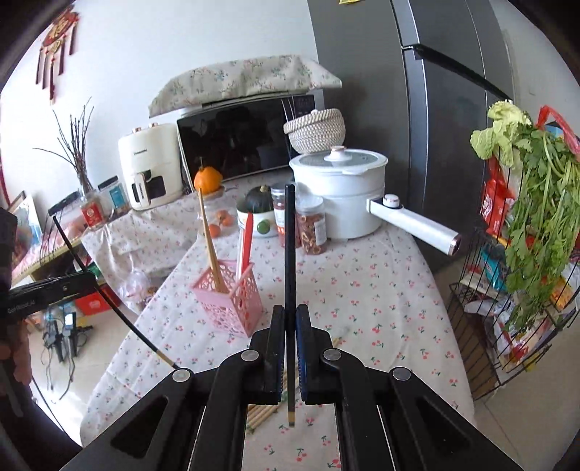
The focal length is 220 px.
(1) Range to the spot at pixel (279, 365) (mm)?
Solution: 75 mm from the camera.
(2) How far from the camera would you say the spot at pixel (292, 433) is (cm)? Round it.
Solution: About 20 cm.
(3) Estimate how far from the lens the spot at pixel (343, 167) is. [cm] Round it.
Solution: Looks like 41 cm.
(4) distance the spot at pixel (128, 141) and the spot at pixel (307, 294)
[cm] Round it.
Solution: 75 cm
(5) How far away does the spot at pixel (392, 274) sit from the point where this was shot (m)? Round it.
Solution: 0.41 m from the camera.
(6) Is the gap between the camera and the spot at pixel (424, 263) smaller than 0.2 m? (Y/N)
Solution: N
